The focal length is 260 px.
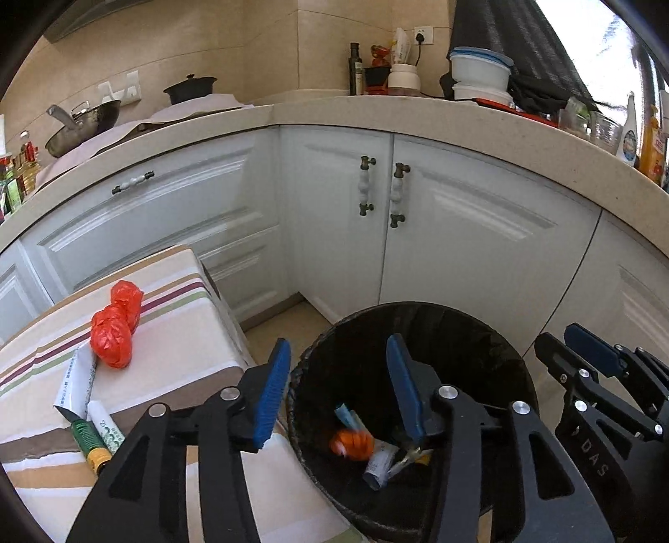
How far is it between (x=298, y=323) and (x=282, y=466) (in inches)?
34.15

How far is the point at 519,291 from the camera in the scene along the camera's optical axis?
315 millimetres

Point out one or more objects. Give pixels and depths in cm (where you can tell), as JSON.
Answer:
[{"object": "beige counter", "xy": [418, 117], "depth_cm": 29.8}, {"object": "black pot", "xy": [190, 88], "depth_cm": 56.1}, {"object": "green-capped tube", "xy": [98, 439]}, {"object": "black trash bin", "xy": [514, 376], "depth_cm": 24.1}, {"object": "white tube box", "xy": [75, 382]}, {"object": "wok", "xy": [84, 125]}]

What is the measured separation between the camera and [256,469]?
0.380ft

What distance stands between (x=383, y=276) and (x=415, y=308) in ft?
0.812

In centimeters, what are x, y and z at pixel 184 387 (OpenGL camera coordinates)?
(-11.5, -8.0, -15.5)

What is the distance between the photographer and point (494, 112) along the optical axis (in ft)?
0.690

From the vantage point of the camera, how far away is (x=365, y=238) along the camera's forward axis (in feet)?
1.815

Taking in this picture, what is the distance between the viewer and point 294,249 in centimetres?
86.2

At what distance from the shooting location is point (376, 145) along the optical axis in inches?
16.29

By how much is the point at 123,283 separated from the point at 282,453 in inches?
8.56

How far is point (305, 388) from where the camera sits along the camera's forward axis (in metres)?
0.249

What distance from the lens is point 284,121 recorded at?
561 millimetres

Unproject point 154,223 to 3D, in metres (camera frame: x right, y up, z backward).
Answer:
(-0.478, 0.149, -0.530)

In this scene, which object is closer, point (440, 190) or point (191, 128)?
point (440, 190)

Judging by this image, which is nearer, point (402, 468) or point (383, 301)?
point (402, 468)

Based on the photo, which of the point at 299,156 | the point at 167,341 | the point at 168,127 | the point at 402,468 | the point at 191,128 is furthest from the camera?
the point at 299,156

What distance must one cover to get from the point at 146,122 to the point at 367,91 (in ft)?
2.416
